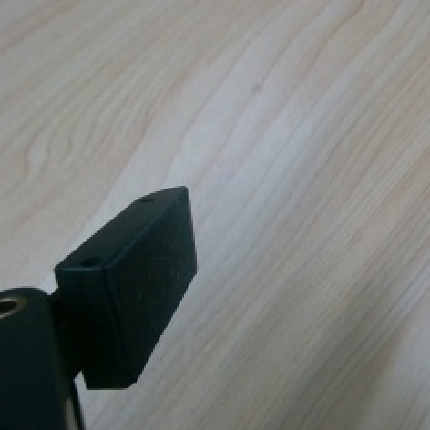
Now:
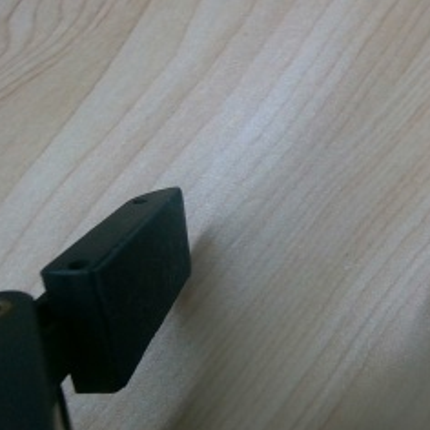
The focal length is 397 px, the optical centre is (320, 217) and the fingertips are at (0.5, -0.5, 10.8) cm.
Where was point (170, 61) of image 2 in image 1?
[165, 178]
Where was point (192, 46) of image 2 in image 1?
[182, 166]
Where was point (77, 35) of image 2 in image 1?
[84, 164]
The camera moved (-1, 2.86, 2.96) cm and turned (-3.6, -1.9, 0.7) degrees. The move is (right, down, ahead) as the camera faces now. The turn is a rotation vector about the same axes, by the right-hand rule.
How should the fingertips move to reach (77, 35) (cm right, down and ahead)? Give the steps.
Same point in image 1: (84, 164)
Lens distortion: small
With the camera's turn undone = (84, 164) rotated by (3.6, 1.9, -0.7) degrees = (98, 142)
Shift in y = 142 - 35 = 107 px
Pixels from centre = 142 - 217 = -75 px
Depth = (focal length * move down - pixels from centre * move ahead) / shift = (397 * 2.86 - (-75) * 2.96) / 107 = (1135.42 - (-222)) / 107 = 1357.42 / 107 = 12.7 cm
Right of the camera = (x - centre x) * depth / focal length = (77 - 320) * 12.7 / 397 = -7.8 cm
Down from the camera = (y - centre y) * depth / focal length = (35 - 217) * 12.7 / 397 = -5.8 cm
From the fingertips = (right, down, depth) - fingertips = (-7.8, -5.8, 12.7) - (0.5, -0.5, 10.8) = (-8.3, -5.3, 1.9) cm
Between the fingers? no
